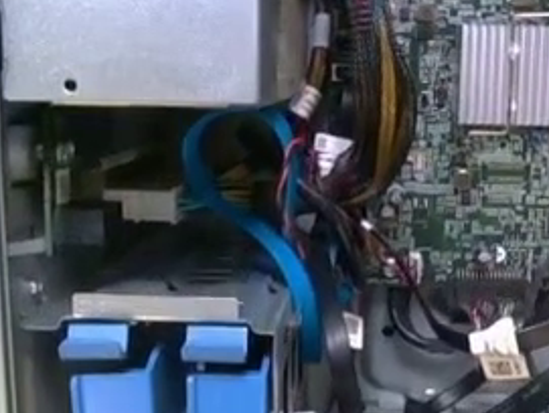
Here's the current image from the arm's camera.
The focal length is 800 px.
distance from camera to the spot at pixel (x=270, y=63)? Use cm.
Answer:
Estimated at 20.9 centimetres.
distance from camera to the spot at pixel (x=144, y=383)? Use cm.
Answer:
Estimated at 21.8 centimetres.
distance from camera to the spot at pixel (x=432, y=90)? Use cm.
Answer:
Estimated at 32.9 centimetres.
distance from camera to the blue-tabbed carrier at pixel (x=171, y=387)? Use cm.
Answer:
Estimated at 23.3 centimetres.
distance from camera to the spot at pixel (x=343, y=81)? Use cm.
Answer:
Estimated at 32.9 centimetres.
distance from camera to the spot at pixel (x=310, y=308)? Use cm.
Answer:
Estimated at 25.2 centimetres.
